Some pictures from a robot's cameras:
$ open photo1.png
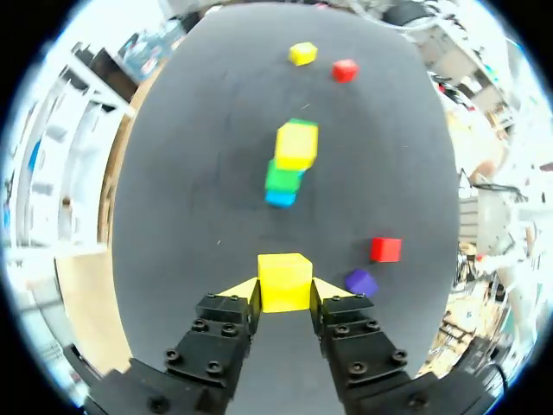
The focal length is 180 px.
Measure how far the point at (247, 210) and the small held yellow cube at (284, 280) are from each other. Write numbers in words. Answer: Fifteen centimetres.
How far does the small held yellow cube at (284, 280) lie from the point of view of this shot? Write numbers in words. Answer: Ten centimetres.
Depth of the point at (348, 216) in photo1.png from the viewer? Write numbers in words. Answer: Twenty-four centimetres.
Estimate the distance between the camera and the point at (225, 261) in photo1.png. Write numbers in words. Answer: Twenty-three centimetres.
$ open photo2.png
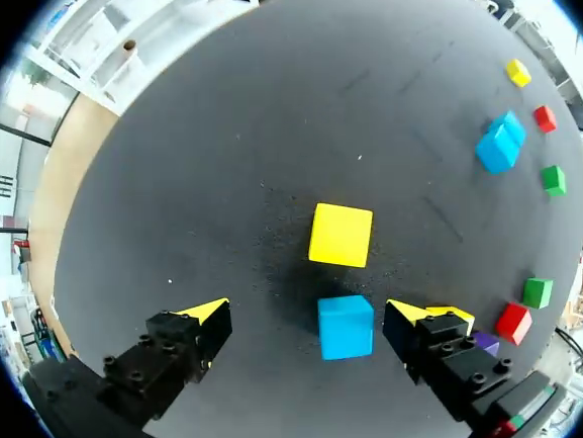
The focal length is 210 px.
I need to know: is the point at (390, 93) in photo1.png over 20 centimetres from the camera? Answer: Yes.
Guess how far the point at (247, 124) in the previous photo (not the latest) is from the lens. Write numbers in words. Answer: Twenty-four centimetres.
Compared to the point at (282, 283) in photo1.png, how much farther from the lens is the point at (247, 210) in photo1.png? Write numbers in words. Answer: Thirteen centimetres.
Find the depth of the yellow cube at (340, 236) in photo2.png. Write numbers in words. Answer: Eleven centimetres.
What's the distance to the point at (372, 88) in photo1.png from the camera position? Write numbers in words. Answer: Twenty-six centimetres.
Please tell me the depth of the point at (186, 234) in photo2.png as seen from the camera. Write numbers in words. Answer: Fourteen centimetres.
